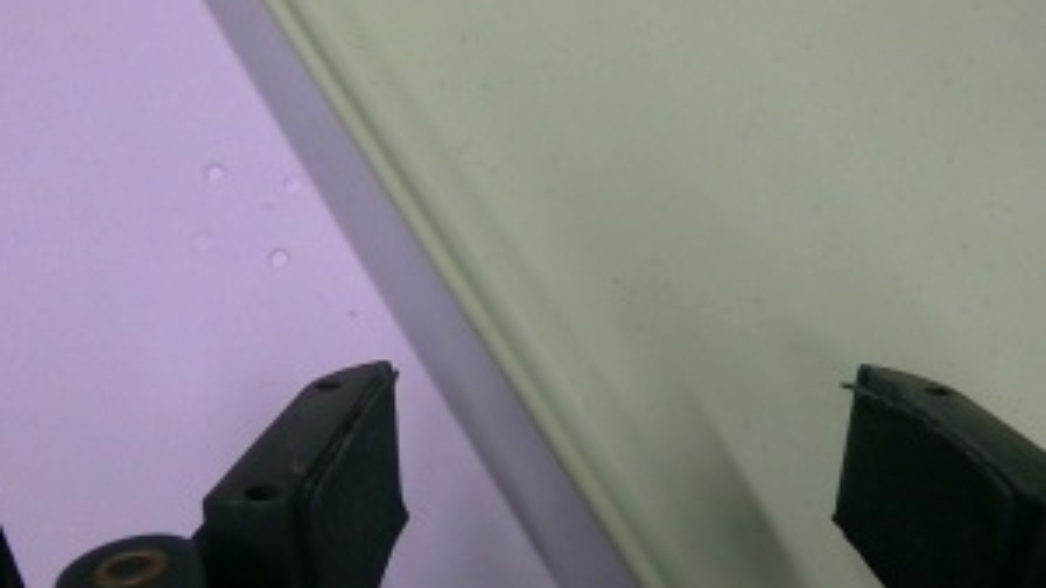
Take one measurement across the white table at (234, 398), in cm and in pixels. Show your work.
True size ≈ 7.0 cm
Opposite edges: (9, 536), (382, 308)
Size in pixels = √((382 − 9)² + (536 − 308)²) = 437 px
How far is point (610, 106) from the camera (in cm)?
14.5
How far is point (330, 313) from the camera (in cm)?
13.4
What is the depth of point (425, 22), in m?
0.15
